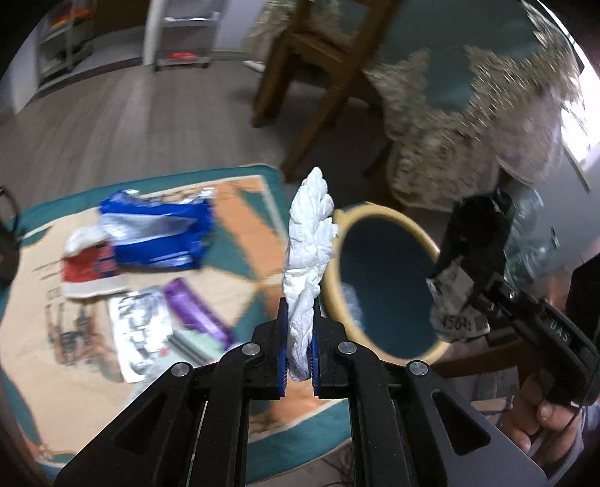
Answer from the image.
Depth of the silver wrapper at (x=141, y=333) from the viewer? 180 millimetres
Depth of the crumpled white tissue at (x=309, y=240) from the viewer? 112 millimetres
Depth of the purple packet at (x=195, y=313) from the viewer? 199 millimetres
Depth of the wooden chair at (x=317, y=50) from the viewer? 422 millimetres
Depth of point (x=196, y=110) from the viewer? 739 millimetres
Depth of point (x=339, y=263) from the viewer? 284 millimetres
